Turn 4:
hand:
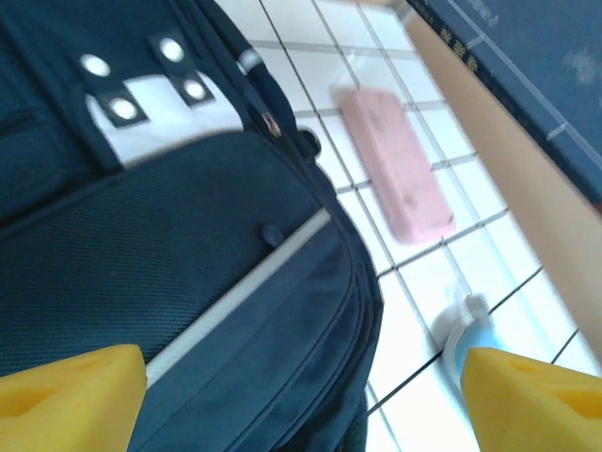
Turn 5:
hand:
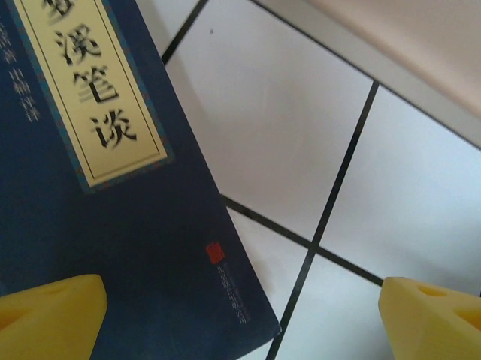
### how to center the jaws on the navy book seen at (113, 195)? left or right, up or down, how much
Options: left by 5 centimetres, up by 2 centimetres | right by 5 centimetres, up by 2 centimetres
left by 5 centimetres, up by 2 centimetres

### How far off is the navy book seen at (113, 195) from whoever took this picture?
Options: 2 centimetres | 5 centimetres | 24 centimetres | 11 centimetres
11 centimetres

